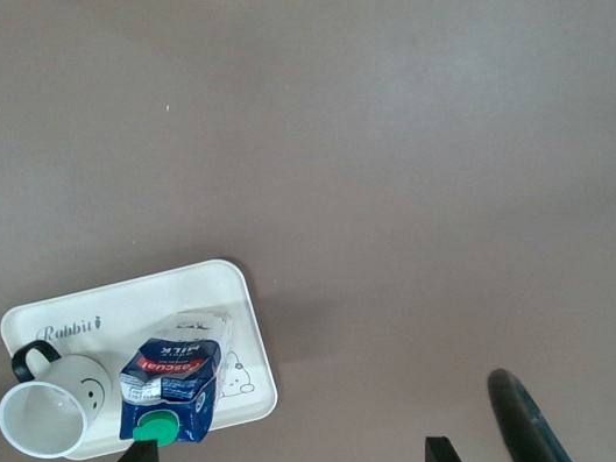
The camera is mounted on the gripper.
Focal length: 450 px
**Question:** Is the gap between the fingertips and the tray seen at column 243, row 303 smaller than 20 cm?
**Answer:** No.

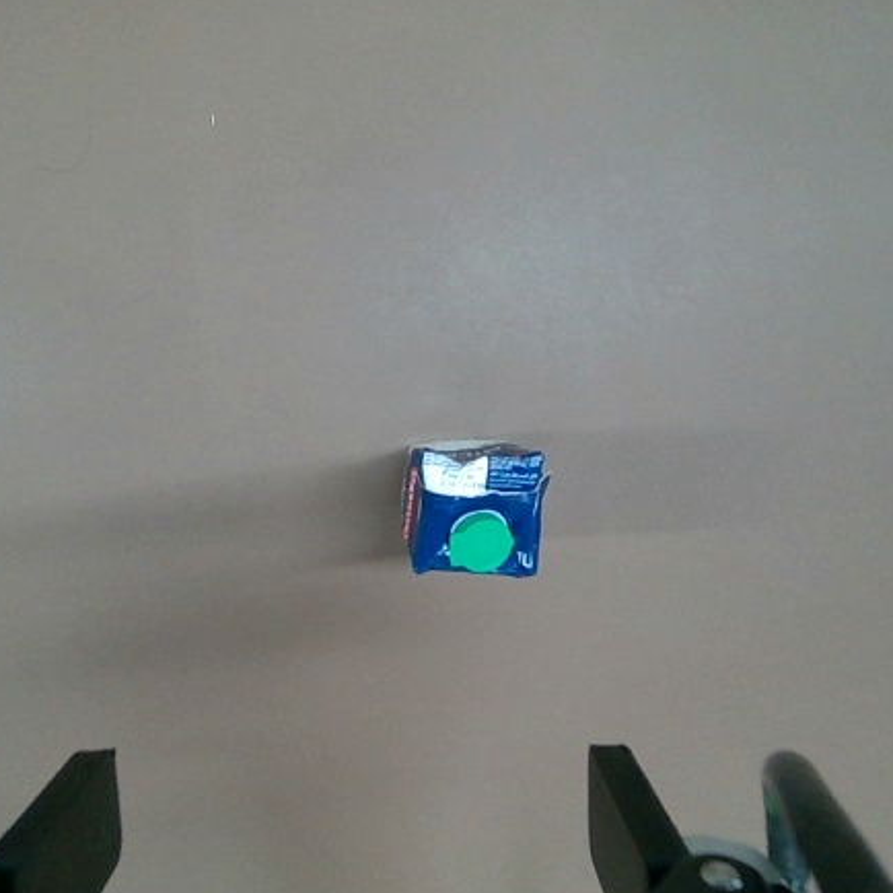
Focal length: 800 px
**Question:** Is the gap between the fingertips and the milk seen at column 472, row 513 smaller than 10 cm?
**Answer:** No.

